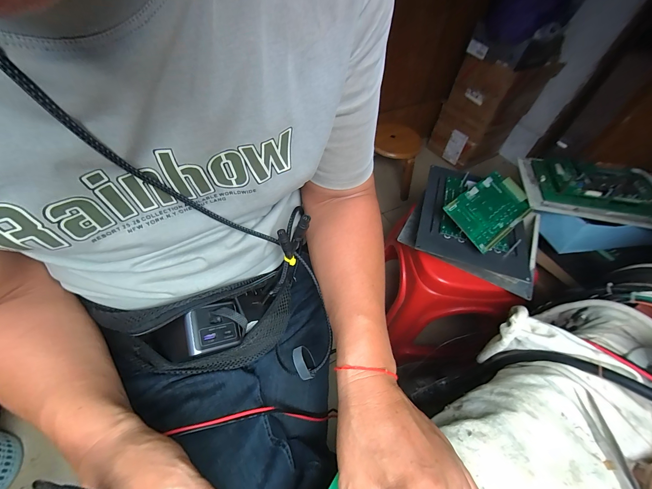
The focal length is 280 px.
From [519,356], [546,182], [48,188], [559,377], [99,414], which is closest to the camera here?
[48,188]

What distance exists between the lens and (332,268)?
29.1 cm

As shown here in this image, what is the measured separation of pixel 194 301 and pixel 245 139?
167mm

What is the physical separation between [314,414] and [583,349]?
1.108ft

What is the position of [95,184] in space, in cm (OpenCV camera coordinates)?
(-15.5, -4.0, 18.6)

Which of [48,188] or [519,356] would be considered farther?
[519,356]

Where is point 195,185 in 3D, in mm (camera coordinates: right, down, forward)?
(-103, -46, 219)

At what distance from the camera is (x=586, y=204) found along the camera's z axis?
0.576m

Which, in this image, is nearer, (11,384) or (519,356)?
(11,384)

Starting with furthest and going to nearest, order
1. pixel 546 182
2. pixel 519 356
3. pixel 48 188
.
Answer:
pixel 546 182 → pixel 519 356 → pixel 48 188

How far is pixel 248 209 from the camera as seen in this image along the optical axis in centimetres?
25.6

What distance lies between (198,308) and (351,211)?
18.7 cm

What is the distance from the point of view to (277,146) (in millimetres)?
217

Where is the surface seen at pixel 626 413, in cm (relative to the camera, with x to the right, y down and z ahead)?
(29.6, 16.6, 27.3)

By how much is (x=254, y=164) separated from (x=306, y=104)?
60mm

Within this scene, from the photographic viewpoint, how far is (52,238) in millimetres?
194

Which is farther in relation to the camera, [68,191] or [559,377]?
[559,377]

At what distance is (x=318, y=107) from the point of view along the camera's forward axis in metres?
0.211

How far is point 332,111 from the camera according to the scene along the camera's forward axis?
21.4 centimetres

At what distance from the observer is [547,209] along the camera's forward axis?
608 millimetres

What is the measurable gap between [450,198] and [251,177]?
1.797ft

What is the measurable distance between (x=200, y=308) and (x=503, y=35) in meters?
1.369

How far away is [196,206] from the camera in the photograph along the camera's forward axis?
23.5 cm
